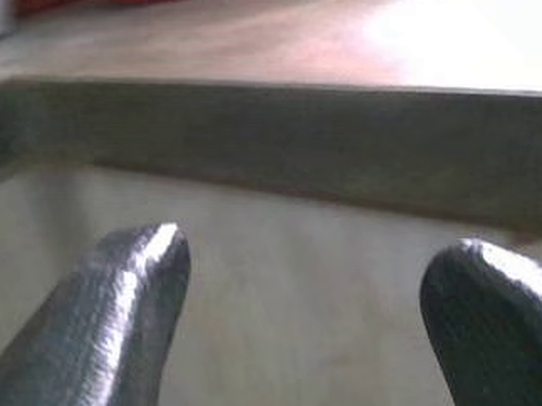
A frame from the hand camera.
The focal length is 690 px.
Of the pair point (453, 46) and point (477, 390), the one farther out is point (453, 46).
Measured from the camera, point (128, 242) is 90 millimetres away.
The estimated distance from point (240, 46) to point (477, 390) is 494 millimetres.
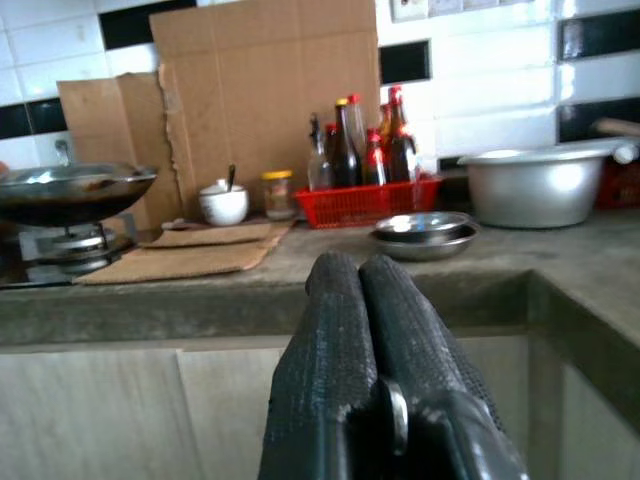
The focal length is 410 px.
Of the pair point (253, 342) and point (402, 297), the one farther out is point (253, 342).
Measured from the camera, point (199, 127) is 1067 millimetres away.
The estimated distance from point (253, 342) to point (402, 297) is 513 millimetres.
